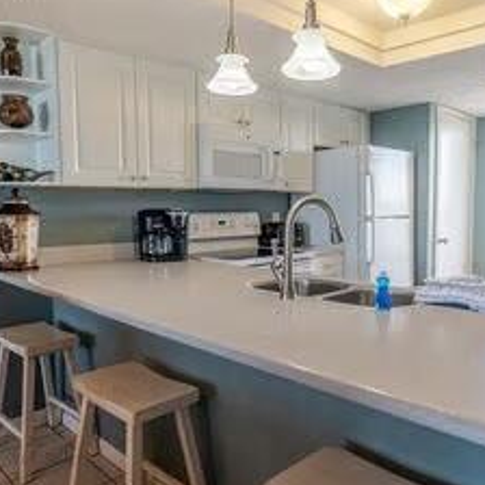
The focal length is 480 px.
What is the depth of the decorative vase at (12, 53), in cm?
249.2
